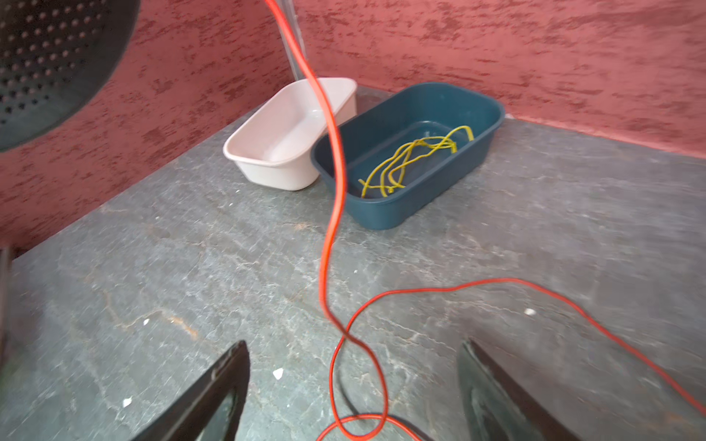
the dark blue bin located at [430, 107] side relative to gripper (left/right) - Right
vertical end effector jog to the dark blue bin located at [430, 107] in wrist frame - Up: 5.0 centimetres
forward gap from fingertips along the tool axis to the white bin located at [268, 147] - 42.3 centimetres
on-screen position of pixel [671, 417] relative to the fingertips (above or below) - Below
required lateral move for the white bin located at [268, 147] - Left
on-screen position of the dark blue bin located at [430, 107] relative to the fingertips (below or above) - Above
